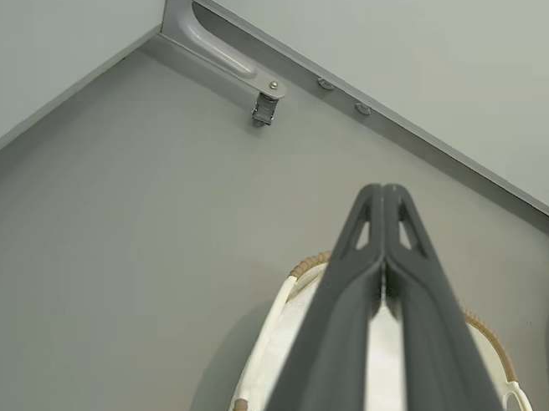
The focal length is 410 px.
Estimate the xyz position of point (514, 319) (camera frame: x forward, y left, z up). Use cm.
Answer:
(68.4, -43.3, -21.4)

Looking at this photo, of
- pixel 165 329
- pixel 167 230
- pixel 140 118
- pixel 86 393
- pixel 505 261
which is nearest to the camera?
pixel 86 393

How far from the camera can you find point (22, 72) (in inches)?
17.64

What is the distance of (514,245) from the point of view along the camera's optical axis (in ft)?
2.584

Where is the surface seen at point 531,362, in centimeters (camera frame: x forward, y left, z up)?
(64.6, -44.0, -27.8)

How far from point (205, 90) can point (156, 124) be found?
11.8cm

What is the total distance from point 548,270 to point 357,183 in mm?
475

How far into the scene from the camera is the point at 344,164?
754mm

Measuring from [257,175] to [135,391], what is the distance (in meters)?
0.335

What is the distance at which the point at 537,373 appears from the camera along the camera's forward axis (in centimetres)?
63.8

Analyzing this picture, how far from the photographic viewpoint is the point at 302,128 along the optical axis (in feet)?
2.521

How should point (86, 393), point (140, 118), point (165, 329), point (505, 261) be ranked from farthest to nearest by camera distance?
1. point (505, 261)
2. point (140, 118)
3. point (165, 329)
4. point (86, 393)

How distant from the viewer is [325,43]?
71.6 cm

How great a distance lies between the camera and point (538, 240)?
827 mm

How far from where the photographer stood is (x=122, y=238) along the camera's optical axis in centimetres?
56.1

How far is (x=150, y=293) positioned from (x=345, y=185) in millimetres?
357

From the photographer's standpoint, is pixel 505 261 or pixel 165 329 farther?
pixel 505 261

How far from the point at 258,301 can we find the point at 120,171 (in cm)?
25.7

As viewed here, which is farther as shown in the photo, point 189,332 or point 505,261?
point 505,261

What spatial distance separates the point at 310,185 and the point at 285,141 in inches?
3.79

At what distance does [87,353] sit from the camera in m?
0.485

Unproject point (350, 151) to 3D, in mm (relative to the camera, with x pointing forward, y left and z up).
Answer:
(775, -145, 105)
